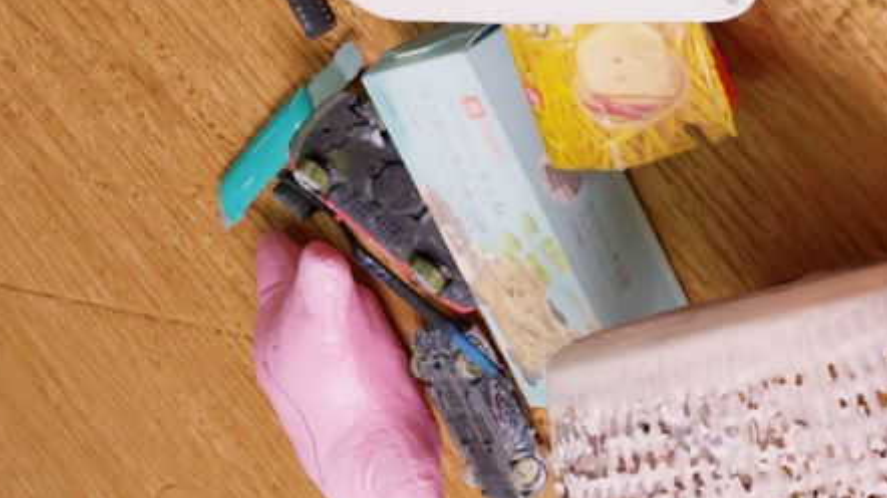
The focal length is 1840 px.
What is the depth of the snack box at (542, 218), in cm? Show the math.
Edges: (440, 26), (598, 330)
Physical size across the line of sight: about 14.5 cm
Size in pixels = sqrt((598 - 440)^2 + (330 - 26)^2) = 343 px
Depth = focal length * physical size / size in pixels = 1840 * 14.5 / 343 = 77.8 cm
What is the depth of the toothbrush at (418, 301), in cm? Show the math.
Edges: (279, 175), (495, 377)
Physical size across the line of sight: about 14.4 cm
Size in pixels = sqrt((495 - 279)^2 + (377 - 175)^2) = 296 px
Depth = focal length * physical size / size in pixels = 1840 * 14.4 / 296 = 89.5 cm
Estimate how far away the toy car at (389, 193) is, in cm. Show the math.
Edges: (327, 100), (458, 314)
Physical size across the line of sight: about 11.5 cm
Size in pixels = sqrt((458 - 327)^2 + (314 - 100)^2) = 251 px
Depth = focal length * physical size / size in pixels = 1840 * 11.5 / 251 = 84.3 cm
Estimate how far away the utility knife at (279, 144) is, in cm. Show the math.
Edges: (356, 43), (219, 214)
Physical size across the line of sight: about 10.9 cm
Size in pixels = sqrt((356 - 219)^2 + (214 - 43)^2) = 219 px
Depth = focal length * physical size / size in pixels = 1840 * 10.9 / 219 = 91.6 cm
